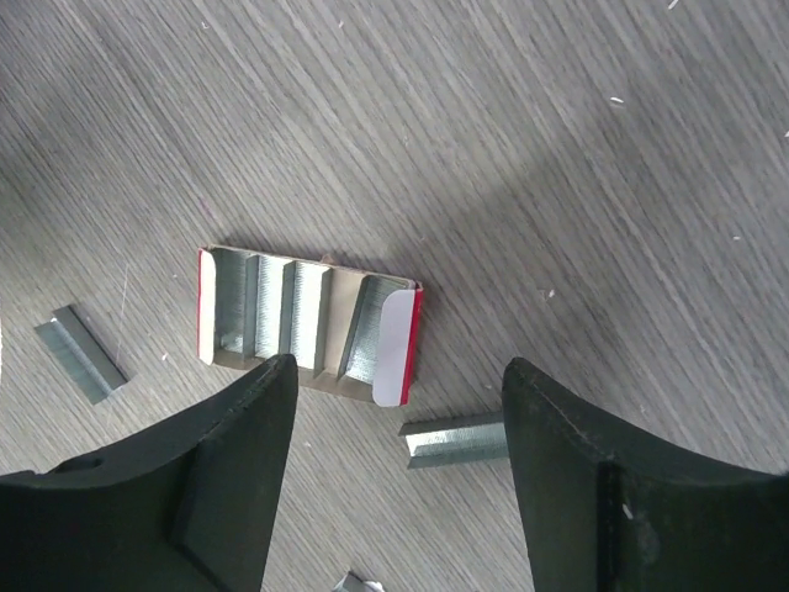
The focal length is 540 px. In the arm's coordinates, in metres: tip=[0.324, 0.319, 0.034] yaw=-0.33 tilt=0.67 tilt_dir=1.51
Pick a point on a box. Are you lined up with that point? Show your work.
Box: at (327, 313)
Spot straight below the gripper: (408, 348)
Error right in the picture ≈ -0.027 m
Error up in the picture ≈ 0.009 m
Picture right, in the arm's axes = (cos(yaw), sin(yaw)) = (cos(-0.33), sin(-0.33)) = (0.946, -0.324)
Picture up, in the arm's axes = (-sin(yaw), cos(yaw)) = (0.324, 0.946)
Move = error right × picture right + error up × picture up = -0.027 × (0.946, -0.324) + 0.009 × (0.324, 0.946) = (-0.023, 0.017) m
New position = tip + move = (0.324, 0.319) + (-0.023, 0.017) = (0.301, 0.336) m
Distance to move = √((-0.023)² + 0.017²) = 0.029 m
Lined up (within 0.02 m)? 0.029 ≥ 0.02, so no
